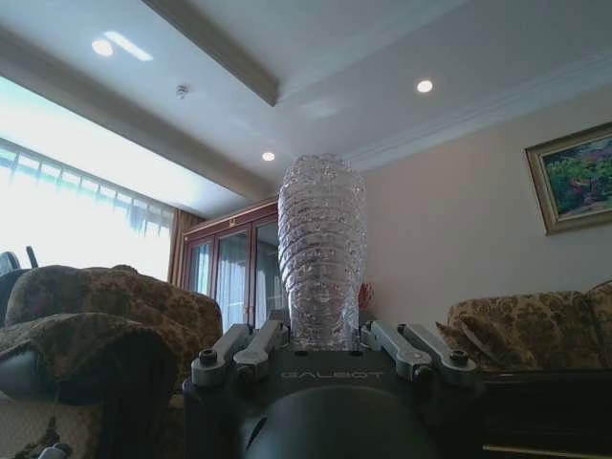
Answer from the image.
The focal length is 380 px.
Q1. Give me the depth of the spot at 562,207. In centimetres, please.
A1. 240.2 centimetres

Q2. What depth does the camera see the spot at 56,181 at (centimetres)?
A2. 339.2 centimetres

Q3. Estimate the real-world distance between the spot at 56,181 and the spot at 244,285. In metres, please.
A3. 1.959 metres

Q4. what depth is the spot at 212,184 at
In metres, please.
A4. 3.682 metres

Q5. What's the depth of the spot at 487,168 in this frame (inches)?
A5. 109.5 inches

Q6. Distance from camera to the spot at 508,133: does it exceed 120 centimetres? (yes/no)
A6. yes

